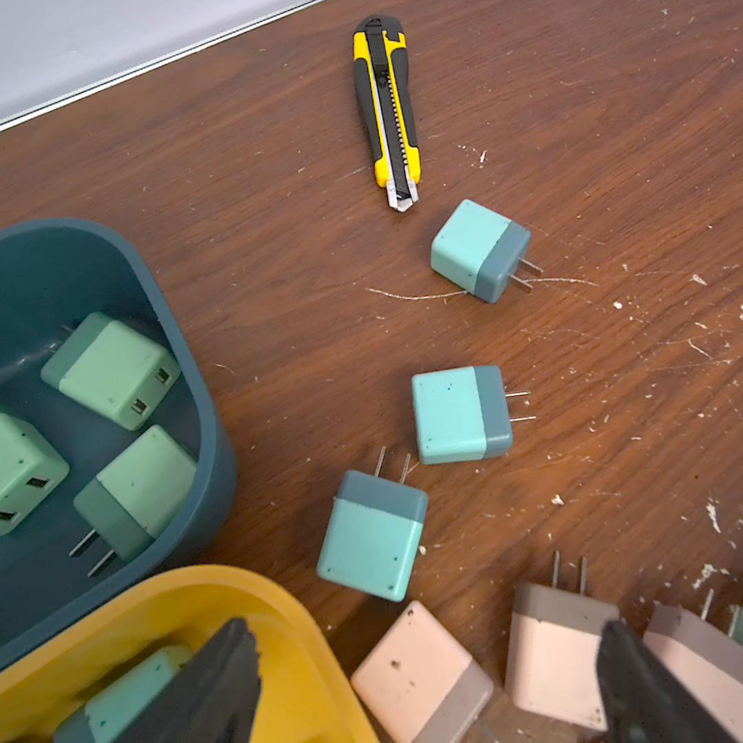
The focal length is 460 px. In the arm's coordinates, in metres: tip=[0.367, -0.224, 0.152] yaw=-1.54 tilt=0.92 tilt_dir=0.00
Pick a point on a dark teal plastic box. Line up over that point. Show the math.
Dark teal plastic box: at (216, 446)
Going straight down, the gripper lands at: (408, 618)
Gap right in the image: about -0.075 m
Gap up in the image: about 0.055 m
Image right, in the arm's axes = (cos(yaw), sin(yaw)) = (cos(-1.54), sin(-1.54)) = (0.031, -1.000)
Image up, in the arm's axes = (-sin(yaw), cos(yaw)) = (1.000, 0.031)
Move = gap right * image right + gap up * image up = -0.075 * (0.031, -1.000) + 0.055 * (1.000, 0.031) = (0.053, 0.077) m
Goal = tip + move = (0.367, -0.224) + (0.053, 0.077) = (0.420, -0.147) m
Distance to move = sqrt(0.053^2 + 0.077^2) = 0.093 m
Lined up before the move (within 0.02 m)? 0.093 >= 0.02, so no
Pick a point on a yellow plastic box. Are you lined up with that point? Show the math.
Yellow plastic box: at (202, 583)
Going straight down, the gripper lands at: (408, 618)
Gap right in the image: about -0.072 m
Gap up in the image: about 0.011 m
Image right, in the arm's axes = (cos(yaw), sin(yaw)) = (cos(-1.54), sin(-1.54)) = (0.031, -1.000)
Image up, in the arm's axes = (-sin(yaw), cos(yaw)) = (1.000, 0.031)
Move = gap right * image right + gap up * image up = -0.072 * (0.031, -1.000) + 0.011 * (1.000, 0.031) = (0.009, 0.072) m
Goal = tip + move = (0.367, -0.224) + (0.009, 0.072) = (0.376, -0.152) m
Distance to move = sqrt(0.009^2 + 0.072^2) = 0.073 m
Lined up (within 0.02 m)? 0.073 >= 0.02, so no
